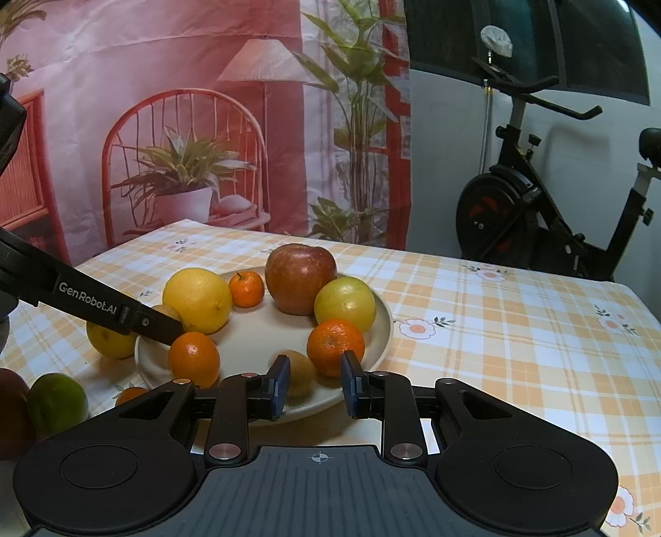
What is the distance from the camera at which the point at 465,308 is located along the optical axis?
27.5 centimetres

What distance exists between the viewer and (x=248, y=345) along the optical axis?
23.6cm

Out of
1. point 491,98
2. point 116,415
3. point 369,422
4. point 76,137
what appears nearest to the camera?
point 116,415

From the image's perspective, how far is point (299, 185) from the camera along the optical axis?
801 millimetres

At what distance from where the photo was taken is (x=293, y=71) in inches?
25.39

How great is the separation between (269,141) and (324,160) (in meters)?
0.171

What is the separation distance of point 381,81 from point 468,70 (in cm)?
95.9

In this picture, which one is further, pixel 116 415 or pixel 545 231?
pixel 545 231

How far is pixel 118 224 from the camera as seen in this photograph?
606 millimetres

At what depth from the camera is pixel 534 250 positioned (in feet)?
3.212

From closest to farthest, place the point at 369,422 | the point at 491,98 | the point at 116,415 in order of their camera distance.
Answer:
the point at 116,415 → the point at 369,422 → the point at 491,98

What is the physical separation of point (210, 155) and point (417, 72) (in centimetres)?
109.3

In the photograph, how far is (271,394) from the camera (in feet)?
0.319

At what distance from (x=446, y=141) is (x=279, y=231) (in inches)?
40.56

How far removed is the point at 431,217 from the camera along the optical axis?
1436 millimetres

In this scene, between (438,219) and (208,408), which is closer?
(208,408)

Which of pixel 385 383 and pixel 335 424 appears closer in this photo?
pixel 385 383

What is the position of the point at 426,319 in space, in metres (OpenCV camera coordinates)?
(0.098, 0.027, 0.264)

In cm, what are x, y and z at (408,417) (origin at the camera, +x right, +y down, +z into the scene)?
(2.3, 3.2, 7.1)

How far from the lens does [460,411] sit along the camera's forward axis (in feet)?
0.229

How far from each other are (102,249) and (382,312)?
684 millimetres

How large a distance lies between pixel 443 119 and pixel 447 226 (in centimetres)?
54.6

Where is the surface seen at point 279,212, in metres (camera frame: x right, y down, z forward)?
(-0.101, -0.206, 0.805)
